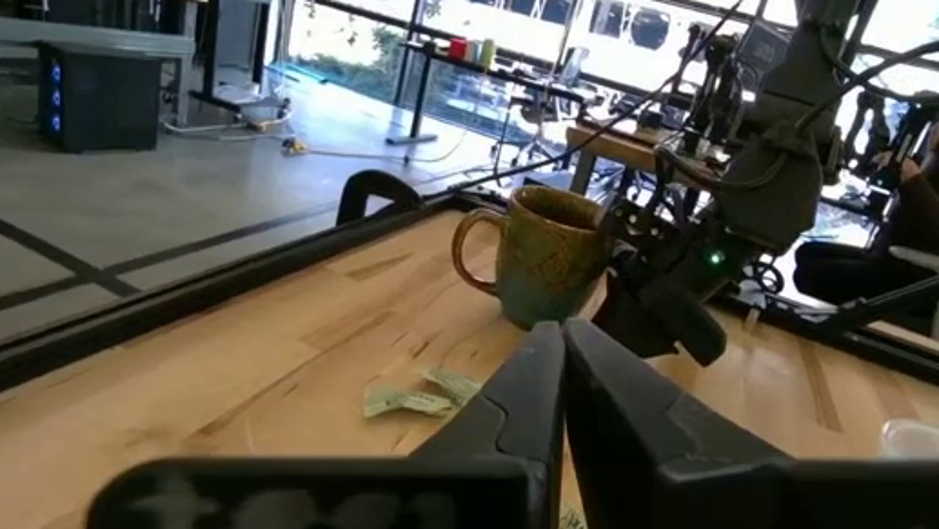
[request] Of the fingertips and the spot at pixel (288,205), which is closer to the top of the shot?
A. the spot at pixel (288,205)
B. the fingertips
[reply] A
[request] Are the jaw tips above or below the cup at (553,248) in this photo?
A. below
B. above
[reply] A
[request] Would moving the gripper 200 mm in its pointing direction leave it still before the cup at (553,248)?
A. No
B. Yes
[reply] B
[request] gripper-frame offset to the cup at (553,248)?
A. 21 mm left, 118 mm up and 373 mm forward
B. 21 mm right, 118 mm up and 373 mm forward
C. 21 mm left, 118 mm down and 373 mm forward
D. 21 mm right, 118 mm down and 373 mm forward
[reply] D
